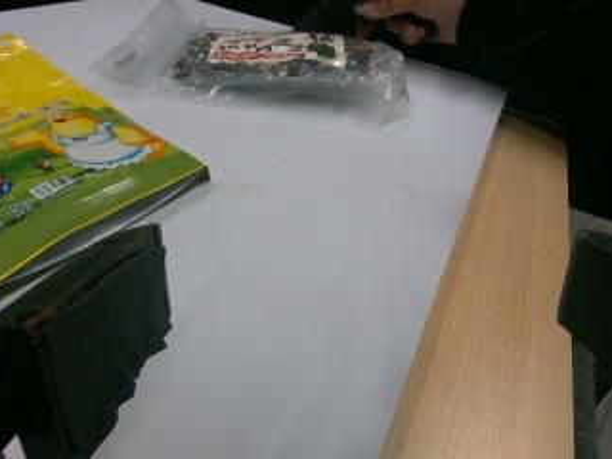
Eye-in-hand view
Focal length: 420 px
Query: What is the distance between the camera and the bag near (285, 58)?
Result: 36.8 cm.
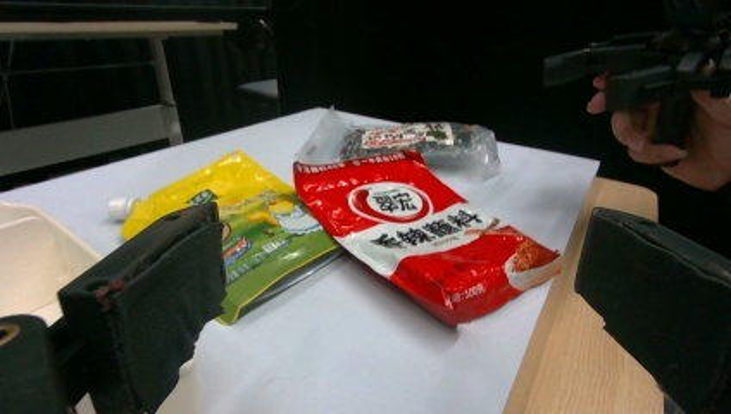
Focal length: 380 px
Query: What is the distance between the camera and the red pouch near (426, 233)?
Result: 30.8 cm.
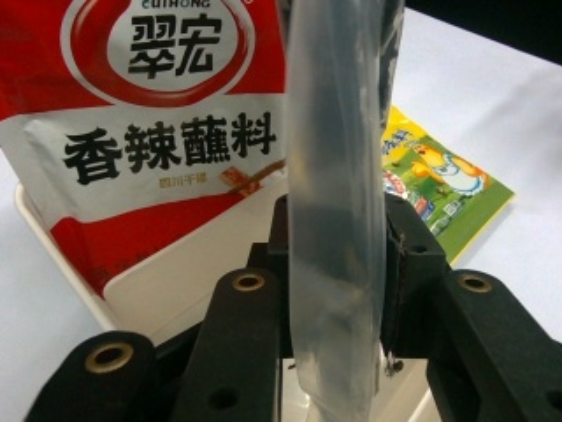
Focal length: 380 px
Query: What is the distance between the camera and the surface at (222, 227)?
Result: 22.6 cm.
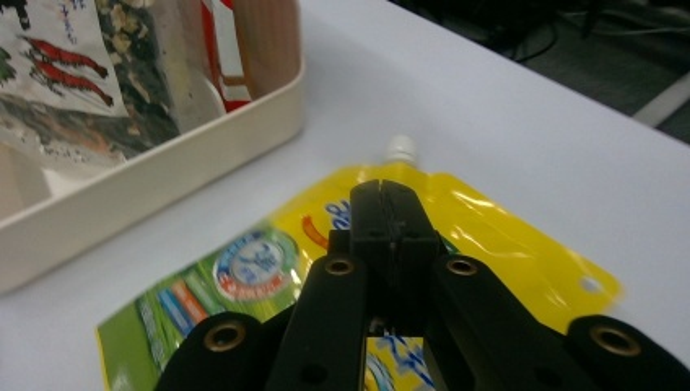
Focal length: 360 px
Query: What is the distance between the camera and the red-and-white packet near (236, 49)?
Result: 16.8 cm.
